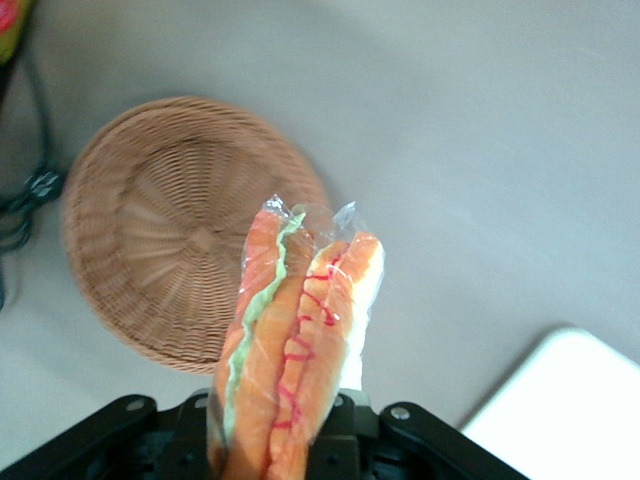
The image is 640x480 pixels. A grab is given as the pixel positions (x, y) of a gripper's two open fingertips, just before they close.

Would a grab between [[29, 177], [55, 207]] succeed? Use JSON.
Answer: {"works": true}

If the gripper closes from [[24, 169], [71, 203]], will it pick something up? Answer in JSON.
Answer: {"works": true}

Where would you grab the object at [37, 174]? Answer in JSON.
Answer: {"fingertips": [[26, 177], [68, 203]]}

